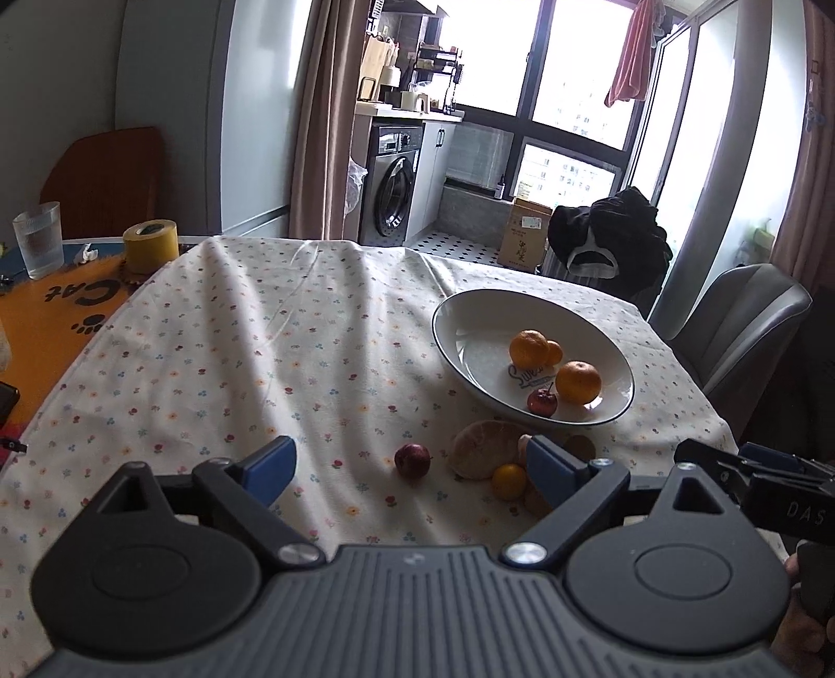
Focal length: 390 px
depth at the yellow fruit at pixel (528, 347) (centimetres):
35.1
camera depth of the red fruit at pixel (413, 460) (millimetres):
247
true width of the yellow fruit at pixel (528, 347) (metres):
0.038
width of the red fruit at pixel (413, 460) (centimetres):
2.3
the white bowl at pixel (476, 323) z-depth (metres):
0.396
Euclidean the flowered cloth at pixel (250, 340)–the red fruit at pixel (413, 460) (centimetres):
18.0
